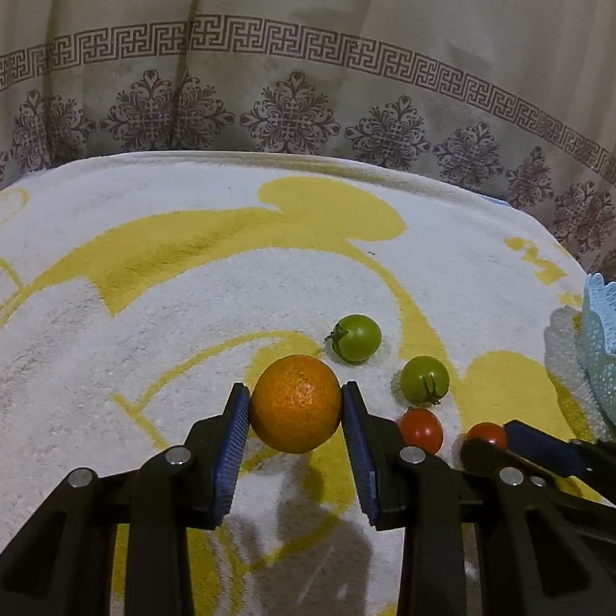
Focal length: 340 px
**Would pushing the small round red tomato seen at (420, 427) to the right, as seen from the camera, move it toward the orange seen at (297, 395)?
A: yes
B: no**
B

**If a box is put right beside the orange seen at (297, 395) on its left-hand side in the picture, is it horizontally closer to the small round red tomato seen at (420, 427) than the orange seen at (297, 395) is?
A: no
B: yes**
A

